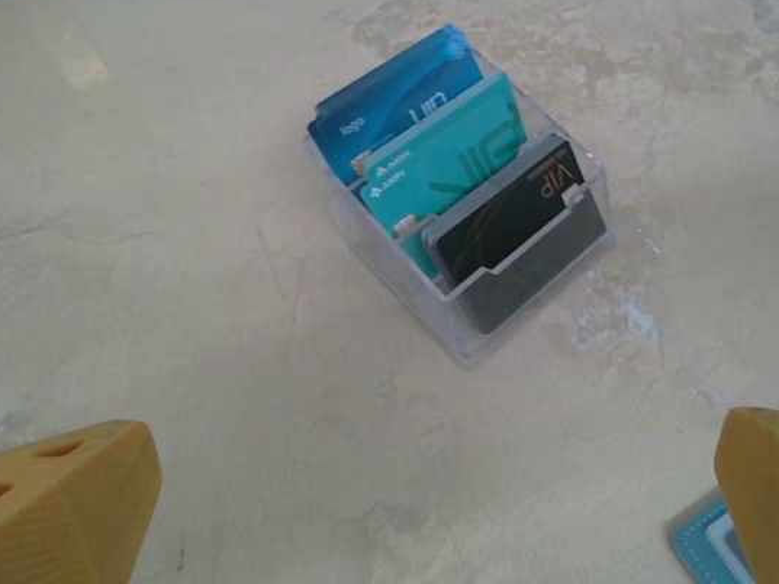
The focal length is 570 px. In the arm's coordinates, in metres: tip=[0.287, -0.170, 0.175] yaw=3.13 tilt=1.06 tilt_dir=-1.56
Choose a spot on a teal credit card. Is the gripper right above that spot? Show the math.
Teal credit card: at (443, 157)
Where the gripper would land: (443, 544)
Gap right in the image ≈ 0.002 m
Gap up in the image ≈ 0.153 m
Image right, in the arm's axes = (cos(yaw), sin(yaw)) = (cos(3.13), sin(3.13)) = (-1.000, 0.012)
Image up, in the arm's axes = (-sin(yaw), cos(yaw)) = (-0.012, -1.000)
Move = gap right * image right + gap up * image up = 0.002 * (-1.000, 0.012) + 0.153 * (-0.012, -1.000) = (-0.004, -0.153) m
Goal = tip + move = (0.287, -0.170) + (-0.004, -0.153) = (0.283, -0.323) m
Distance to move = sqrt((-0.004)^2 + (-0.153)^2) = 0.153 m
Lined up (within 0.02 m)? 0.153 >= 0.02, so no
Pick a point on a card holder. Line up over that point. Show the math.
Card holder: at (472, 316)
Where the gripper would land: (443, 544)
Gap right in the image ≈ 0.014 m
Gap up in the image ≈ 0.085 m
Image right, in the arm's axes = (cos(yaw), sin(yaw)) = (cos(3.13), sin(3.13)) = (-1.000, 0.012)
Image up, in the arm's axes = (-sin(yaw), cos(yaw)) = (-0.012, -1.000)
Move = gap right * image right + gap up * image up = 0.014 * (-1.000, 0.012) + 0.085 * (-0.012, -1.000) = (-0.015, -0.085) m
Goal = tip + move = (0.287, -0.170) + (-0.015, -0.085) = (0.272, -0.255) m
Distance to move = sqrt((-0.015)^2 + (-0.085)^2) = 0.086 m
Already lined up (within 0.02 m)? 0.086 >= 0.02, so no
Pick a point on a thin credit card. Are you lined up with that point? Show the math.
Thin credit card: at (395, 97)
Where the gripper would land: (443, 544)
Gap right in the image ≈ -0.020 m
Gap up in the image ≈ 0.180 m
Image right, in the arm's axes = (cos(yaw), sin(yaw)) = (cos(3.13), sin(3.13)) = (-1.000, 0.012)
Image up, in the arm's axes = (-sin(yaw), cos(yaw)) = (-0.012, -1.000)
Move = gap right * image right + gap up * image up = -0.020 * (-1.000, 0.012) + 0.180 * (-0.012, -1.000) = (0.018, -0.180) m
Goal = tip + move = (0.287, -0.170) + (0.018, -0.180) = (0.305, -0.350) m
Distance to move = sqrt(0.018^2 + (-0.180)^2) = 0.181 m
Lined up (within 0.02 m)? 0.181 >= 0.02, so no
